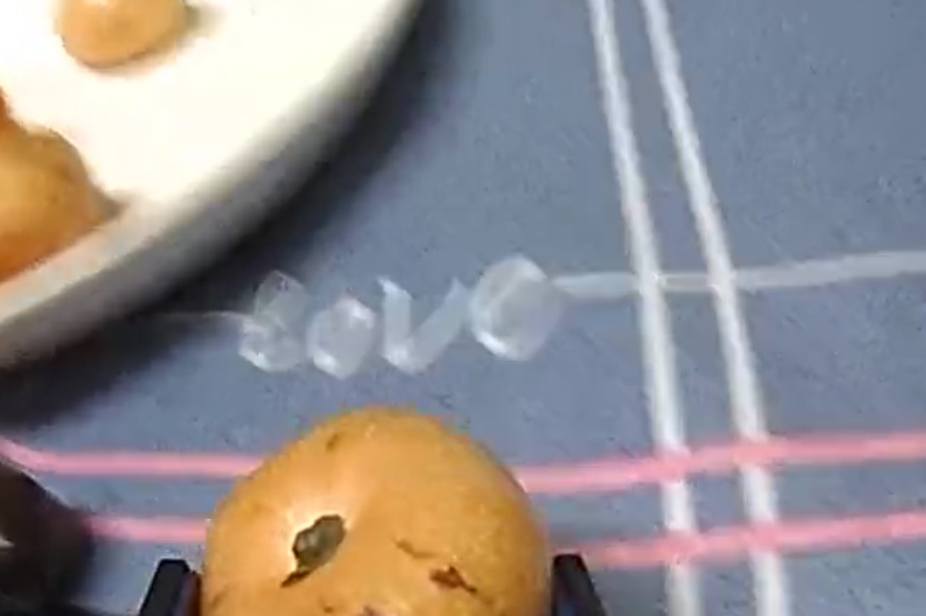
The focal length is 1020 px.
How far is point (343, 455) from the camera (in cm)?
11.7
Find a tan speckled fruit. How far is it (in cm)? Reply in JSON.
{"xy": [379, 590], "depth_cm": 10.3}
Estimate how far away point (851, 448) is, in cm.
14.4
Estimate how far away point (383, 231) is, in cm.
21.7
